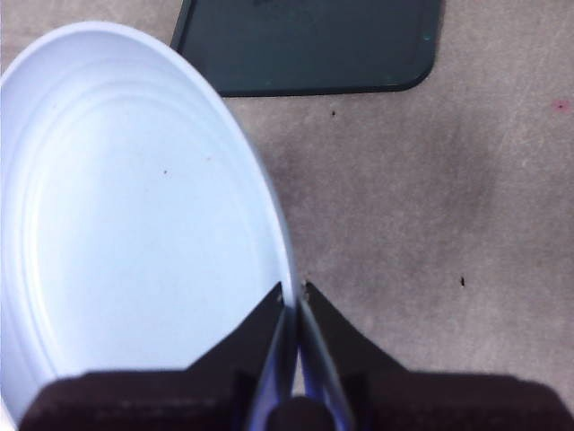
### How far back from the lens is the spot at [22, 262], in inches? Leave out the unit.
8.4

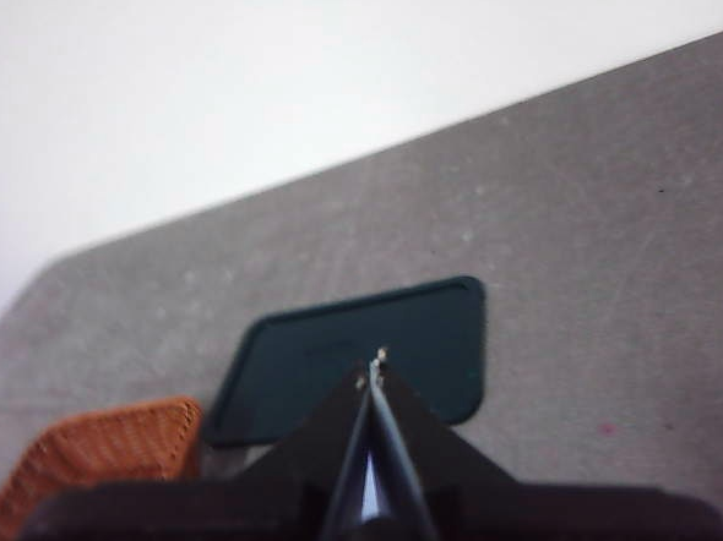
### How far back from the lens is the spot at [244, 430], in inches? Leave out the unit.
20.0

